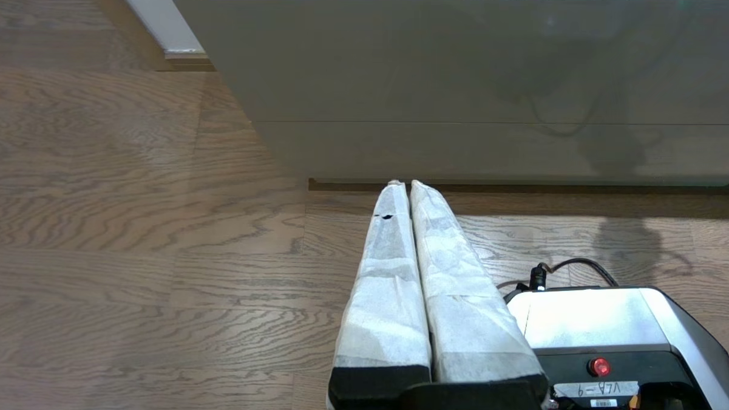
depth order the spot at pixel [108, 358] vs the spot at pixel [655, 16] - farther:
The spot at pixel [108, 358].
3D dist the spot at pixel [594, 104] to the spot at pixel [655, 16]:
17.6 cm.
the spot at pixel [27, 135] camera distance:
110.7 cm.
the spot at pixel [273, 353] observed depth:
90.1 cm.
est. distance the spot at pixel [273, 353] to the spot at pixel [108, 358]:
39.2 cm.
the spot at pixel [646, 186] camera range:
96.6 cm.
